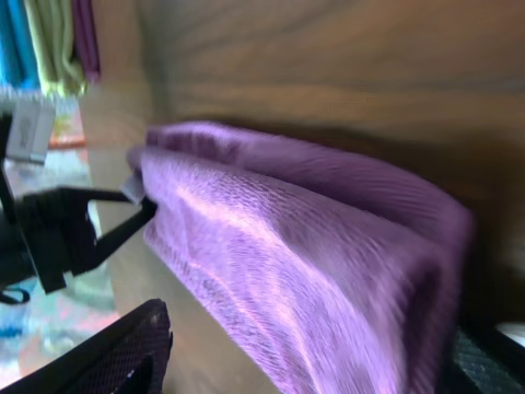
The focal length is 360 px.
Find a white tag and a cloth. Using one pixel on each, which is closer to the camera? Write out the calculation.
White tag: at (33, 115), depth ≈ 24.7 cm
Cloth: at (311, 240), depth ≈ 9.6 cm
Compare the depths: 9.6 < 24.7
Closer to the camera: cloth
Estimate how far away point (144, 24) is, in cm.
25.6
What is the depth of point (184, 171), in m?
0.179
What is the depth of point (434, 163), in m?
0.086
